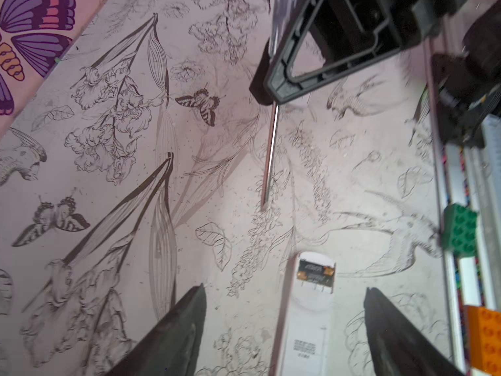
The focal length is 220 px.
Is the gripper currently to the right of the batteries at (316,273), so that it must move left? nope
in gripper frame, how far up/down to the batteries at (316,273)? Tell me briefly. Move the gripper 14.8 cm down.
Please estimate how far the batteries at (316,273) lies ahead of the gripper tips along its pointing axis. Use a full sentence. Counting only the direction the gripper points, the batteries at (316,273) is ahead of the jaw tips by 14.1 cm.
